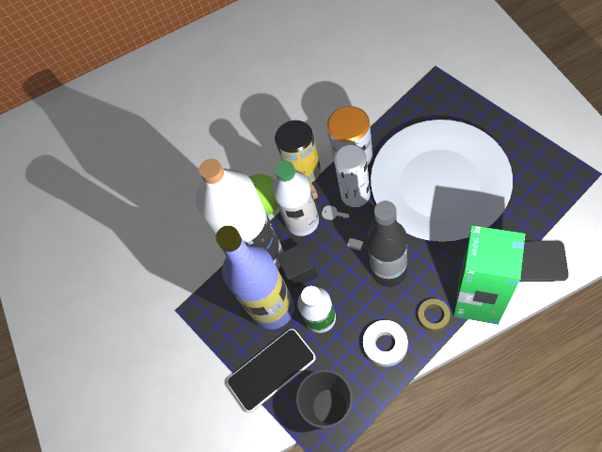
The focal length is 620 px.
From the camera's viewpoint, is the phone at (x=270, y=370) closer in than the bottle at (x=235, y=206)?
No
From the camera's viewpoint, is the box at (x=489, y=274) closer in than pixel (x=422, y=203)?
Yes
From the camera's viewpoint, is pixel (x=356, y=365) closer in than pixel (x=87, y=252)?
Yes
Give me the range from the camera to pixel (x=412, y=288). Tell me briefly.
The estimated depth of pixel (x=412, y=288) from the camera is 40.7 inches.
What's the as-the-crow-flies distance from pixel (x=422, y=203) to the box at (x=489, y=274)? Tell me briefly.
The estimated distance from the box at (x=489, y=274) to pixel (x=422, y=203) is 12.0 inches.
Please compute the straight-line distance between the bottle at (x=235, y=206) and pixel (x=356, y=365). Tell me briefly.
The direct distance between the bottle at (x=235, y=206) and pixel (x=356, y=365) works out to 13.2 inches.
